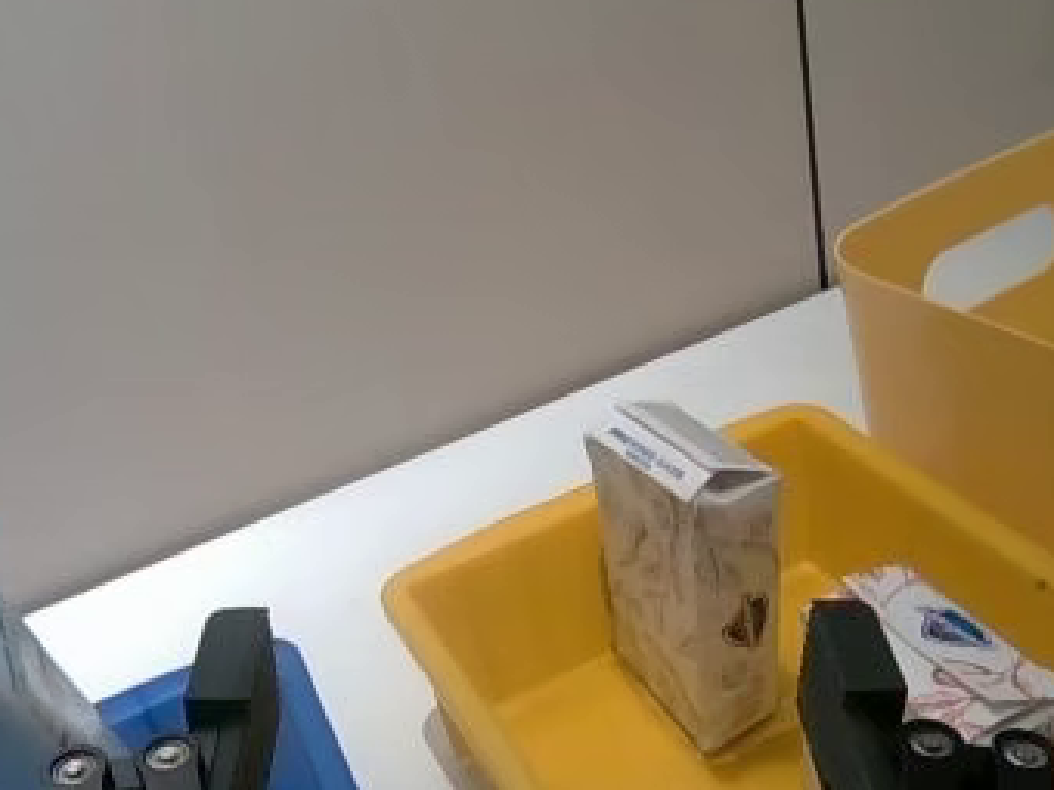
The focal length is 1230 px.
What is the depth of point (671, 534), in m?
0.386
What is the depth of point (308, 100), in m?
0.534
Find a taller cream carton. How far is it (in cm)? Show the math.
Location: (686, 571)
Endpoints: (673, 406), (725, 746)
Apparent size = √((725 − 673)² + (746 − 406)²) = 344 px
Real size ≈ 11.7 cm
Depth = focal length × real size ÷ apparent size = 1230 × 11.7 ÷ 344 = 41.8 cm
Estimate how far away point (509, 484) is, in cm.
60.3
